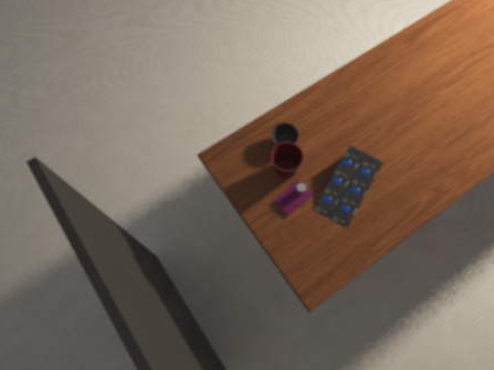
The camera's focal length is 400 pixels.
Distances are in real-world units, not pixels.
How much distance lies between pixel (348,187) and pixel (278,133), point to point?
269 mm
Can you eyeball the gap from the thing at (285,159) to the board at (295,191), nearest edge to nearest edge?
18 mm
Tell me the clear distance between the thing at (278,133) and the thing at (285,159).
14 mm
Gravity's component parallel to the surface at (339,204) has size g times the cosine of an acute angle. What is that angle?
74°
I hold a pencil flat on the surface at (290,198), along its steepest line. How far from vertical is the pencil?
89°
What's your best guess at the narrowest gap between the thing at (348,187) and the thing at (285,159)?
96 mm
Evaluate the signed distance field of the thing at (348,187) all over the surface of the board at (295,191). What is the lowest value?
26 mm
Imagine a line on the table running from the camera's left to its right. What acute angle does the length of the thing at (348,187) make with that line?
58°
